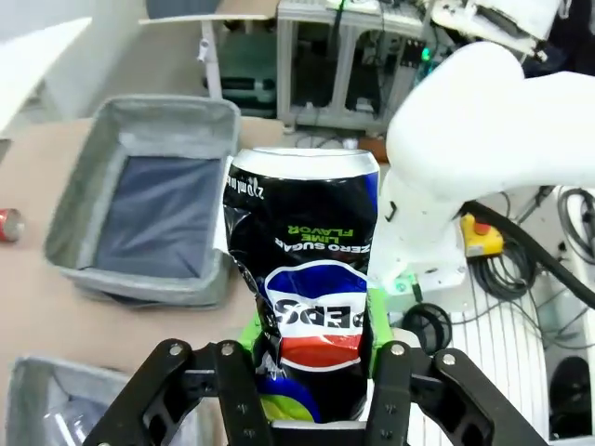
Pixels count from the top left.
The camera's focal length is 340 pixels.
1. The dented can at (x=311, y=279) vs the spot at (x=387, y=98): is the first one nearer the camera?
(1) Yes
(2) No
1
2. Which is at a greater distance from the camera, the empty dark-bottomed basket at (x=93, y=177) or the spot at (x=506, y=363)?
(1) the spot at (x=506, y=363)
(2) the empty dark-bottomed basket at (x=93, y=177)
1
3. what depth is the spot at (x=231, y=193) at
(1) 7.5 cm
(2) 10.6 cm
2
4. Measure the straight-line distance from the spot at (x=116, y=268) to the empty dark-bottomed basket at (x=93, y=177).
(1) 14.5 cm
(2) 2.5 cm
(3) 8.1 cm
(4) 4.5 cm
1
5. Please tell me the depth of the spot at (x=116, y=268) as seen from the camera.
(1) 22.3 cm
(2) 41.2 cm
2
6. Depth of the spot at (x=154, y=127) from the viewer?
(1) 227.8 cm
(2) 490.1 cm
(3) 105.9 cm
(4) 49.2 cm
4
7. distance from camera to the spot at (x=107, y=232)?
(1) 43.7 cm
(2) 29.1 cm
1
